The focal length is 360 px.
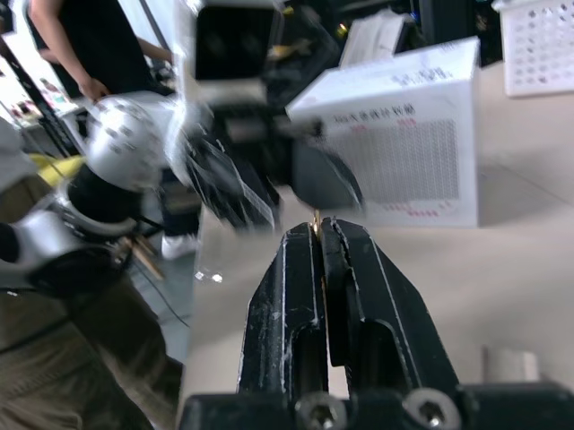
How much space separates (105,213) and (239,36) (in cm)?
19.5

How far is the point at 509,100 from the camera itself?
0.54m

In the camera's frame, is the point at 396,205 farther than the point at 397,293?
Yes

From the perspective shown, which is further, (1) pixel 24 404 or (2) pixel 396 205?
(1) pixel 24 404

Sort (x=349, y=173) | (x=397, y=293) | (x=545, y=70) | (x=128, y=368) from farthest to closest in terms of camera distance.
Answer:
(x=128, y=368), (x=545, y=70), (x=349, y=173), (x=397, y=293)

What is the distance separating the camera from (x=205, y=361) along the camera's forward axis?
30.6 centimetres

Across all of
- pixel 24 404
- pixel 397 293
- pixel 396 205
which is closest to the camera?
pixel 397 293

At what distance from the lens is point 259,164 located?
187 mm

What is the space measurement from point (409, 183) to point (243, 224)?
0.20 metres

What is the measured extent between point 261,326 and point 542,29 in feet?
1.88

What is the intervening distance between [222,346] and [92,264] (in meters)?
0.14

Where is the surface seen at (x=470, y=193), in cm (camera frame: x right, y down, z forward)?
(16.1, -1.7, 30.3)

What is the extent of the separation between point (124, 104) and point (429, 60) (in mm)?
278

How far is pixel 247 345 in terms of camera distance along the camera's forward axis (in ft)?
0.20

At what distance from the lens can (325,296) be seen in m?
0.07

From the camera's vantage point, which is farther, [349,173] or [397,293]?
[349,173]

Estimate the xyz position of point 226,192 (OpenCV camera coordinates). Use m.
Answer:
(-0.027, -0.010, 0.172)

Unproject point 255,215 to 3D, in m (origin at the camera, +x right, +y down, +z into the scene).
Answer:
(-0.013, 0.001, 0.165)

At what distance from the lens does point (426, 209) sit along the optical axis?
0.33 m

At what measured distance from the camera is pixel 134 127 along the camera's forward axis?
0.819ft

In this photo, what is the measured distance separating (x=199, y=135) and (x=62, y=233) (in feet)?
0.62

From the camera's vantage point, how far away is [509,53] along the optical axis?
48.4cm

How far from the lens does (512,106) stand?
52.4 cm
